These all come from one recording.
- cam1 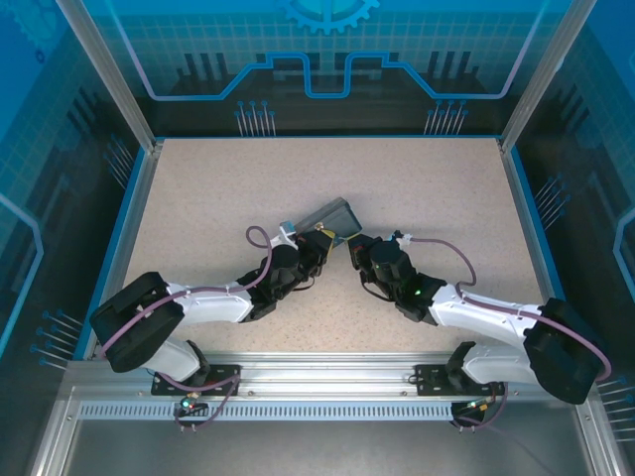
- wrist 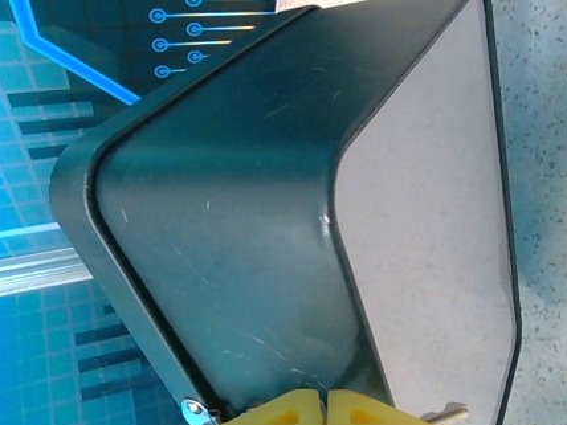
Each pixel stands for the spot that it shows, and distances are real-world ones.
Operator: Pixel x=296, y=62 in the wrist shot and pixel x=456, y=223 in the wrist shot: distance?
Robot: 64 millimeters
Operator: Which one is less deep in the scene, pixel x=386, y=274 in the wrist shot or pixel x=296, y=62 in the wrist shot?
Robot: pixel x=386, y=274 in the wrist shot
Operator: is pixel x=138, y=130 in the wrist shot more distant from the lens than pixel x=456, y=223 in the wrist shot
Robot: no
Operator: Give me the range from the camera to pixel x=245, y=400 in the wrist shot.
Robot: 136 millimeters
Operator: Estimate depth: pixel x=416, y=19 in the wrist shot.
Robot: 141 millimeters
